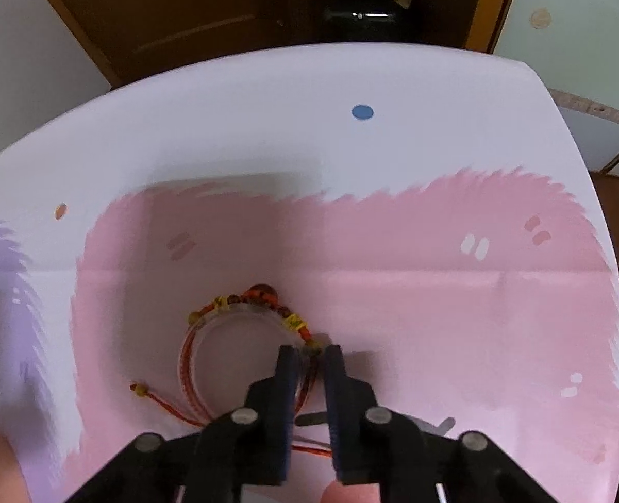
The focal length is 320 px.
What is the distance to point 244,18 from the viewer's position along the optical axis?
0.95 metres

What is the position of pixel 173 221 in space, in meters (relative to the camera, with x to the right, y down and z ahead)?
(-0.072, -0.017, 0.157)

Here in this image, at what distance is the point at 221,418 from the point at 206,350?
0.07 m

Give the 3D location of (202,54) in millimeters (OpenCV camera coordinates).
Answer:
(-446, -837, 1090)

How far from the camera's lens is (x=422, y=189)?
149 mm

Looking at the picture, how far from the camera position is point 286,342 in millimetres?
131

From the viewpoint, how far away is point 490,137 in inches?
6.18

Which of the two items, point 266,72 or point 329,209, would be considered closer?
point 329,209

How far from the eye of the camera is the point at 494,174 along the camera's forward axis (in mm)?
149

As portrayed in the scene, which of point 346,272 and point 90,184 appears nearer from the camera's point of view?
point 346,272

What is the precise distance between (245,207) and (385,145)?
0.08 meters

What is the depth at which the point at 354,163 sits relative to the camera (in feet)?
0.52

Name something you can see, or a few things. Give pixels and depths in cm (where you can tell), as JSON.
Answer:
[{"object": "cartoon-printed table mat", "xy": [411, 253], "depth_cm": 13.9}, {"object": "red-and-clear woven cord bangle", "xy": [246, 346]}]

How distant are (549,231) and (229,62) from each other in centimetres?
23.5

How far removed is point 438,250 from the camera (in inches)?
5.43

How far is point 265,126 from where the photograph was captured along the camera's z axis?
0.17 m

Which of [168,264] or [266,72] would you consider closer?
[168,264]

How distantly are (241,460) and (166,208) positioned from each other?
0.451 ft
